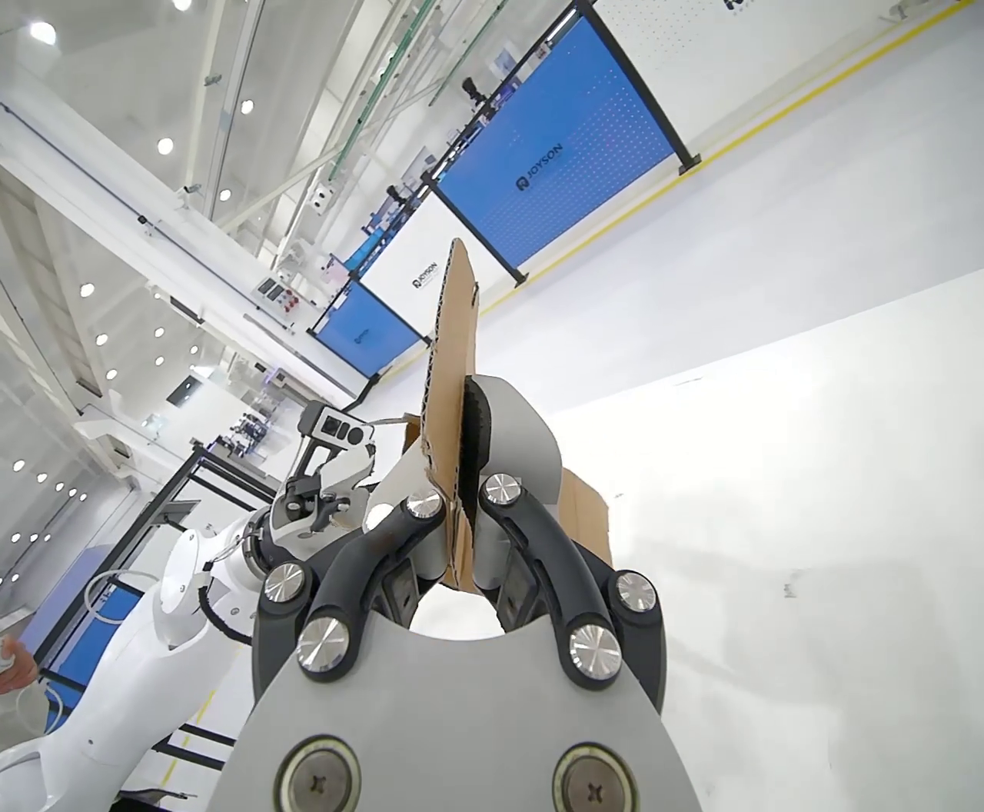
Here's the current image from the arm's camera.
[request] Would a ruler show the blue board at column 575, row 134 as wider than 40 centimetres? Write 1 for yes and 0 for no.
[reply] 1
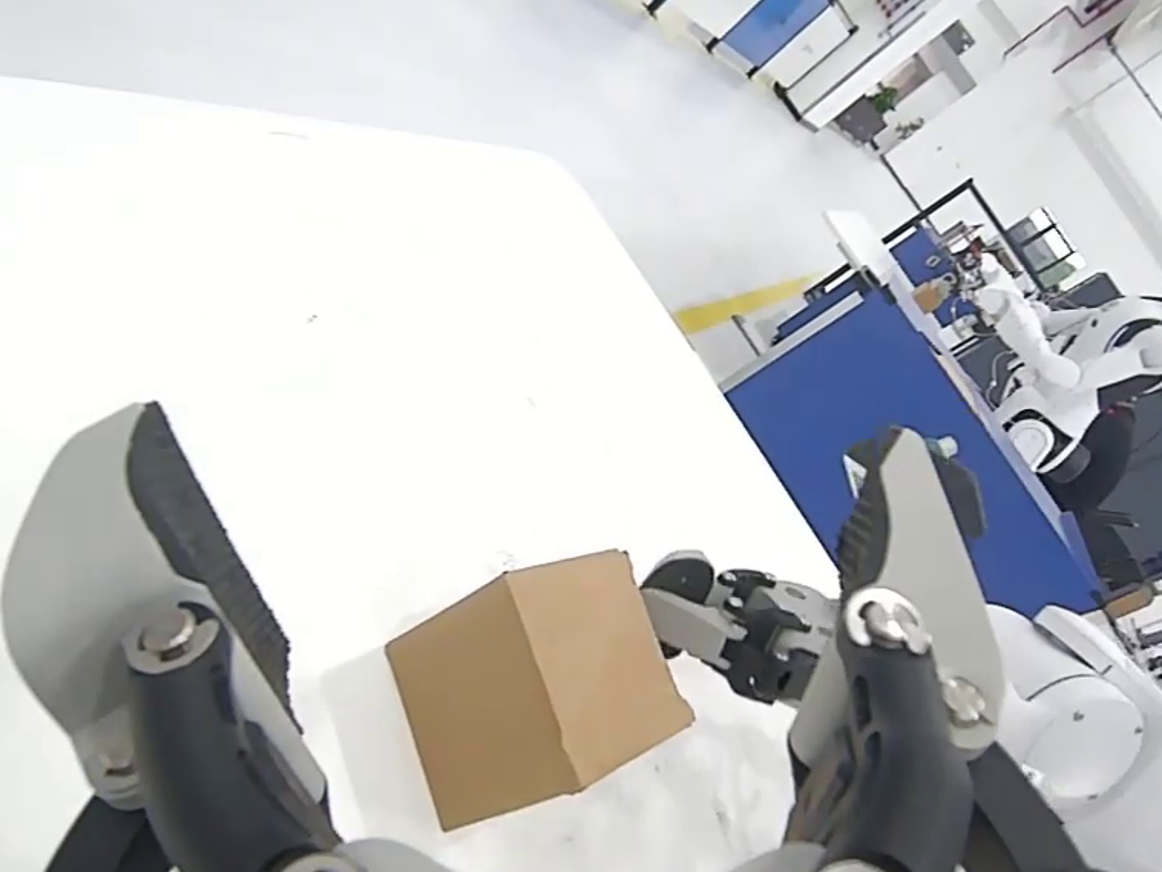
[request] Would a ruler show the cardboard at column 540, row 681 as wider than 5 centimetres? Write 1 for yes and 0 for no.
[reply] 1
